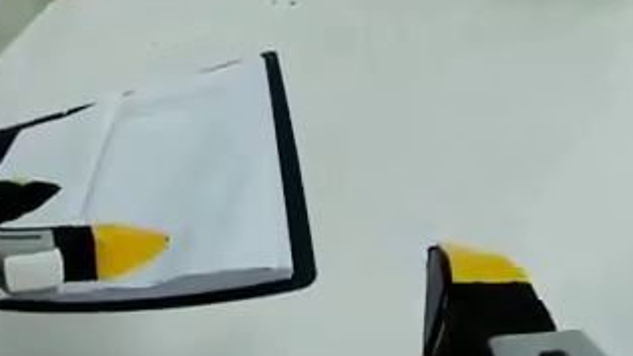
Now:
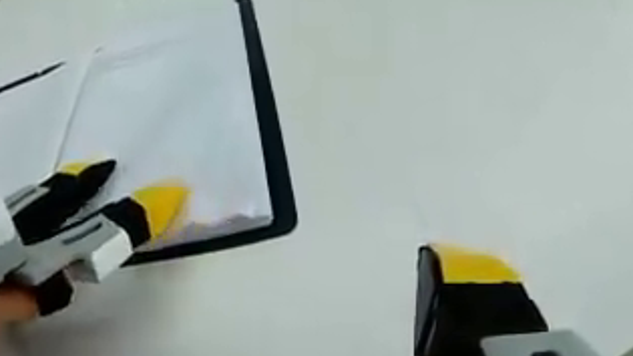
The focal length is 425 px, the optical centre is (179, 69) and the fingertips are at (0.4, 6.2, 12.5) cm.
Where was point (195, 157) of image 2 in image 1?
[221, 207]
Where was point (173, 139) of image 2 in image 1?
[200, 188]
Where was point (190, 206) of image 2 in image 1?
[216, 255]
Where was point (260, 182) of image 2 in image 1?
[282, 235]
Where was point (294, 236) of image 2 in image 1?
[312, 289]
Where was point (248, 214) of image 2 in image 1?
[270, 266]
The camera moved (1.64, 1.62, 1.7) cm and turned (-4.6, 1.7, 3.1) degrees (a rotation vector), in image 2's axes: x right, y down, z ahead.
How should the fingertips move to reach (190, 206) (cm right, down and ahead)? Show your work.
Same point in image 1: (216, 255)
Lens distortion: too large to triangulate
Depth ≈ 27.0 cm
Right of the camera ≈ 0.7 cm
Down from the camera ≈ 9.1 cm
From the fingertips = (right, down, depth) − fingertips = (0.7, 9.1, 27.0) − (0.4, 6.2, 12.5) = (0.3, 2.9, 14.5) cm
Between the fingers? no
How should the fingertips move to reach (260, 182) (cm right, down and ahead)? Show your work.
Same point in image 1: (282, 235)
Lens distortion: too large to triangulate
Depth ≈ 26.5 cm
Right of the camera ≈ 5.2 cm
Down from the camera ≈ 7.3 cm
From the fingertips = (right, down, depth) − fingertips = (5.2, 7.3, 26.5) − (0.4, 6.2, 12.5) = (4.8, 1.1, 14.0) cm
Between the fingers? no
